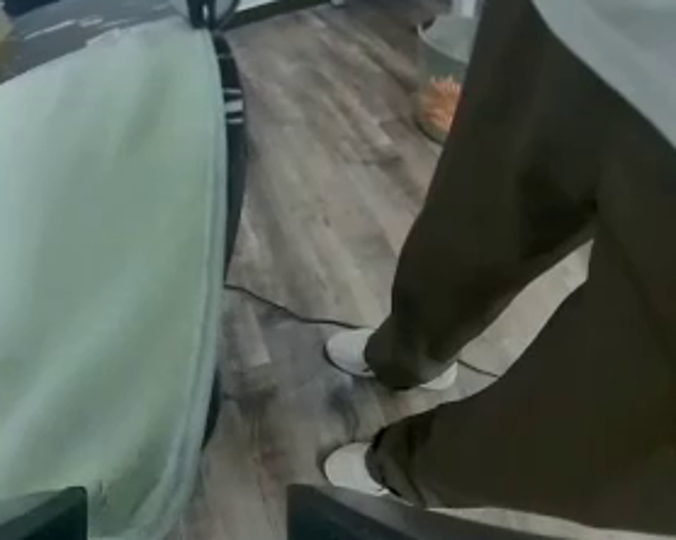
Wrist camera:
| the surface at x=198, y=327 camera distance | 0.12 m |
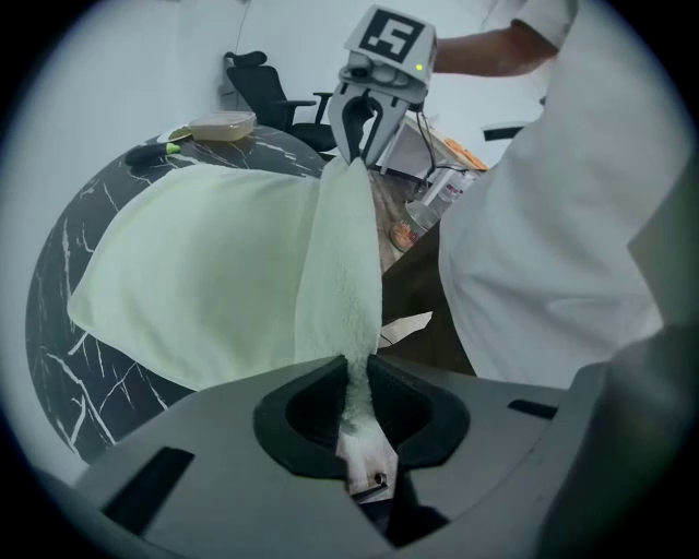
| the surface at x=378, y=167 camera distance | 1.75 m |
